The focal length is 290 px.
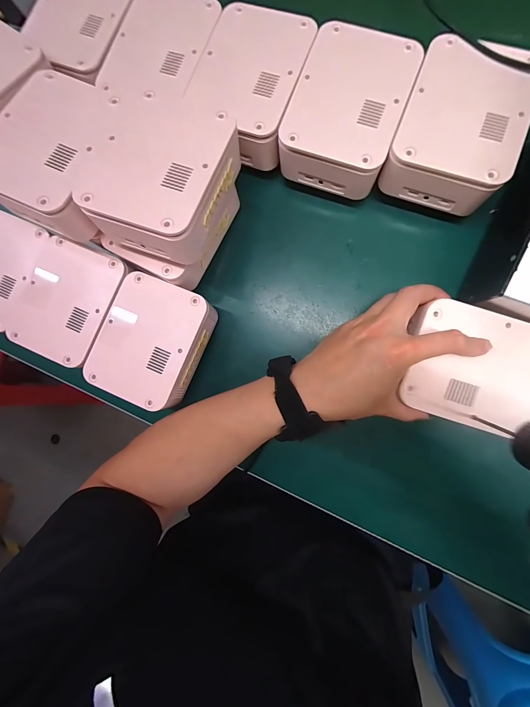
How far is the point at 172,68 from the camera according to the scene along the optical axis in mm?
278

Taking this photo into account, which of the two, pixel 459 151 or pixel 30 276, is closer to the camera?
pixel 459 151

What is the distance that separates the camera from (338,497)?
0.308m

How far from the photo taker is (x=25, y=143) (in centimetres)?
24.5

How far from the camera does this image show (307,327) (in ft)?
1.060

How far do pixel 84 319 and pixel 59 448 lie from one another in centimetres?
135.3

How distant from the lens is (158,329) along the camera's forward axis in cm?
29.7

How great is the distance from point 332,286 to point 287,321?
6.2 centimetres

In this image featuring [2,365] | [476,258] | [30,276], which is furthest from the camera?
[2,365]

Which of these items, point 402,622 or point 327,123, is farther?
point 402,622

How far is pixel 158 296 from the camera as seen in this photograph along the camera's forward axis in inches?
11.69

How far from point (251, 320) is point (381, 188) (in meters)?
0.186

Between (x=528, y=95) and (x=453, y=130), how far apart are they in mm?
65

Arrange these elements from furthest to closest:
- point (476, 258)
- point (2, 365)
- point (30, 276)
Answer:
point (2, 365)
point (30, 276)
point (476, 258)

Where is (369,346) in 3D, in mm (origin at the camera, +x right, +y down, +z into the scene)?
(83, -6, 230)

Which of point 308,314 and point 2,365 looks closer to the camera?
point 308,314

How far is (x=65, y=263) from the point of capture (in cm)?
31.3

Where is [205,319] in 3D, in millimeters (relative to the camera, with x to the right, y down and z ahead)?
(-61, -35, 297)

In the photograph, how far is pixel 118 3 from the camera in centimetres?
29.3

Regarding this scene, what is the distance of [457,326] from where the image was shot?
9.66 inches

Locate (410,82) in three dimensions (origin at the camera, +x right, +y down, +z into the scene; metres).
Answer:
(0.126, -0.235, 0.250)

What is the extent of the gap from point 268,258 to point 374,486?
27.8cm

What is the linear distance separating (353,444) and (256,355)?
143 millimetres
